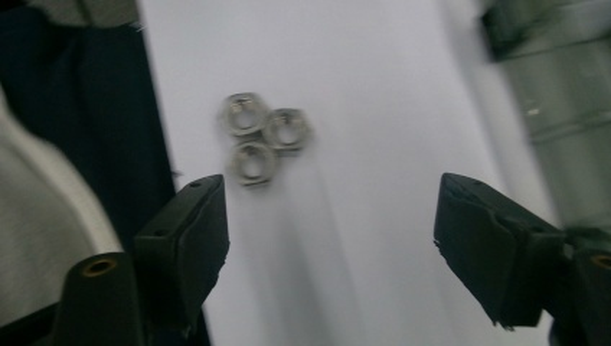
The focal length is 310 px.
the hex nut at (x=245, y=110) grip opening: 1in
